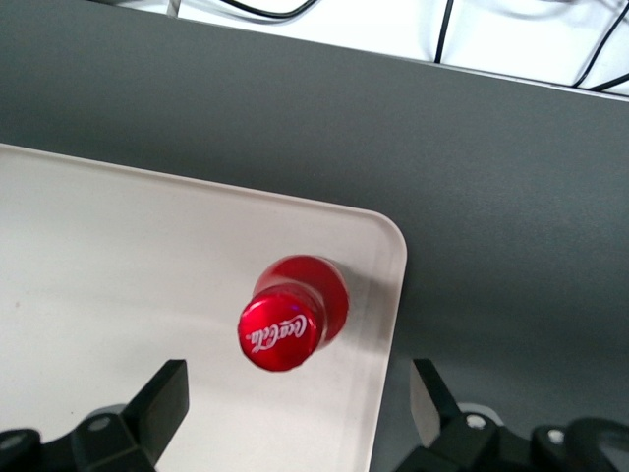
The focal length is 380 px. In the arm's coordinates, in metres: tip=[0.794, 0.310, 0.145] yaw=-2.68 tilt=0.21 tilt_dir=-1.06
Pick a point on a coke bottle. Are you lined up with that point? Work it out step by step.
Coke bottle: at (291, 315)
Going straight down, the gripper lands at: (310, 317)
Gap right in the picture ≈ 0.003 m
Gap up in the picture ≈ 0.025 m
Picture right, in the arm's axes = (cos(yaw), sin(yaw)) = (cos(-2.68), sin(-2.68)) = (-0.895, -0.445)
Picture up, in the arm's axes = (-sin(yaw), cos(yaw)) = (0.445, -0.895)
Move = gap right · picture right + gap up · picture up = 0.003 · (-0.895, -0.445) + 0.025 · (0.445, -0.895) = (0.008, -0.024) m
Goal = tip + move = (0.794, 0.310) + (0.008, -0.024) = (0.802, 0.286) m
Length of the move = √(0.008² + (-0.024)²) = 0.025 m
Lined up (within 0.02 m)? 0.025 ≥ 0.02, so no
